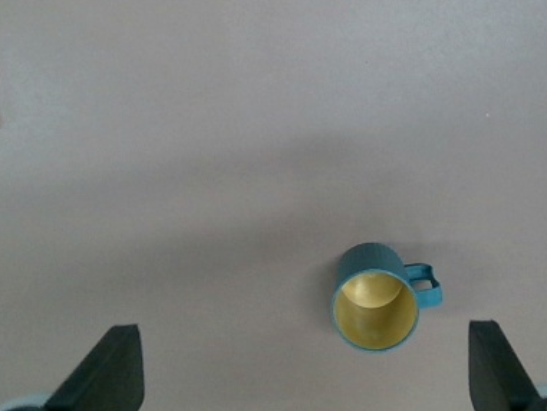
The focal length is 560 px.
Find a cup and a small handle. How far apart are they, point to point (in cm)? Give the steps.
Cup: at (378, 301), depth ~ 60.5 cm
Small handle: at (422, 270), depth ~ 58.6 cm
Gap in the image plane ~ 5.9 cm
Depth gap = 60.5 - 58.6 = 1.9 cm
Distance = sqrt(gap in the image plane**2 + depth gap**2) = sqrt(5.9**2 + 1.9**2) = 6.2 cm
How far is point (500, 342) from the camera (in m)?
0.13
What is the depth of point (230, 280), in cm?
61.5
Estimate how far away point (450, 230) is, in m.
0.60
